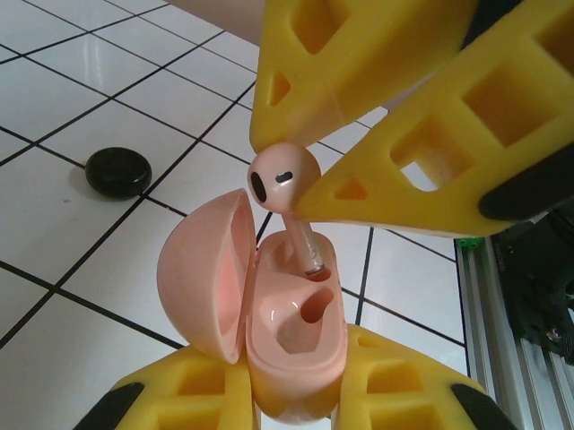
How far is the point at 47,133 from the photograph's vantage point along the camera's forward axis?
302 mm

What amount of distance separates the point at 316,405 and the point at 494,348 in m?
0.325

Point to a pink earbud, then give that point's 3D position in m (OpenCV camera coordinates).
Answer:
[282,177], at (0.000, -0.008, 0.072)

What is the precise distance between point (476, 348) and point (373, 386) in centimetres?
28.9

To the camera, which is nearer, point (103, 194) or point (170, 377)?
point (170, 377)

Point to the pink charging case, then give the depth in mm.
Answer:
(296, 358), 65 mm

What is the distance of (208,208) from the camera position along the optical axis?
79 mm

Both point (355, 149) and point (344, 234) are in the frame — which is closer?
point (355, 149)

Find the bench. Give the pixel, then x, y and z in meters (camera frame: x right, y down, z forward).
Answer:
(72,81), at (-0.220, -0.140, 0.363)

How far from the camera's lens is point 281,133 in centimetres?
7.3

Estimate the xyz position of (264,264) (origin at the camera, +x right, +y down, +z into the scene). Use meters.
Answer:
(-0.005, 0.012, 0.087)

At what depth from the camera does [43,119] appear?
1.024ft

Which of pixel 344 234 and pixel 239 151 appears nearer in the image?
pixel 344 234

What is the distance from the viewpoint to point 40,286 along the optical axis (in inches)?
8.60

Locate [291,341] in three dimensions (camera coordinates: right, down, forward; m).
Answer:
(0.001, 0.026, 0.074)

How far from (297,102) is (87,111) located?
34.1cm

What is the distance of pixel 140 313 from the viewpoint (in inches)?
8.99

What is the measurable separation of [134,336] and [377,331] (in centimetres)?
17.8

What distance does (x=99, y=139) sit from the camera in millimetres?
319

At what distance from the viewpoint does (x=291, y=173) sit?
0.072m
